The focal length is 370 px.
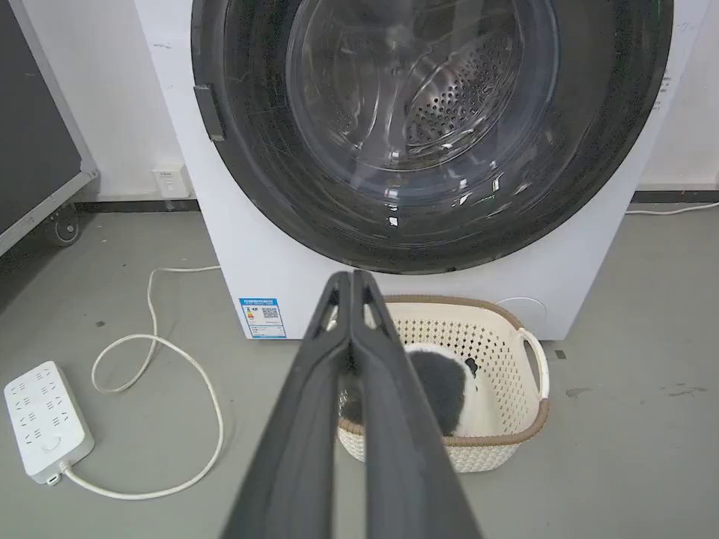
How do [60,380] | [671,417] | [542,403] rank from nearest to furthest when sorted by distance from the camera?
[542,403]
[671,417]
[60,380]

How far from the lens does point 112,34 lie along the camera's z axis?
2.909ft

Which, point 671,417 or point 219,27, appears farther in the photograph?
point 671,417

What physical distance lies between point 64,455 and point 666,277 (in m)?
1.250

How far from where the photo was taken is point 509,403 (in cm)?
54.3

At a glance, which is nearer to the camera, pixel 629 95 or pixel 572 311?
pixel 629 95

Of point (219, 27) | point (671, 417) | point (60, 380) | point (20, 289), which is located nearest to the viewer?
point (219, 27)

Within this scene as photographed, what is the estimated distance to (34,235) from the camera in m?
1.116

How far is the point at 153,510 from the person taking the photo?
0.529m

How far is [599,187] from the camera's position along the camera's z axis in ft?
1.397

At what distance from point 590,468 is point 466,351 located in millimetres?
243

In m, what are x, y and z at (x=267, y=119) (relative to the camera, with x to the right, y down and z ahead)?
(-0.110, -0.180, 0.435)

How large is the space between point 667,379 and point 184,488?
0.830 m

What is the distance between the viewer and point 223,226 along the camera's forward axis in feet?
1.807

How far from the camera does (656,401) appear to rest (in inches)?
24.12

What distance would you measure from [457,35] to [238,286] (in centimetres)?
48.8

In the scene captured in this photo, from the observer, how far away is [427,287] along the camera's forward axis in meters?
0.609

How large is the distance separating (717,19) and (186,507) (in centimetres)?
143.9

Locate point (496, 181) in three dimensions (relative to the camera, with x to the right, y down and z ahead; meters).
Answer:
(0.176, -0.113, 0.467)

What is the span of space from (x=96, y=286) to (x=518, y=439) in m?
1.017

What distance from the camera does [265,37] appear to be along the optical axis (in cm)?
38.8

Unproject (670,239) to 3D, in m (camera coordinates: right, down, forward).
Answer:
(0.832, -0.081, 0.951)

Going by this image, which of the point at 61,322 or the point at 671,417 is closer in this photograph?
the point at 671,417
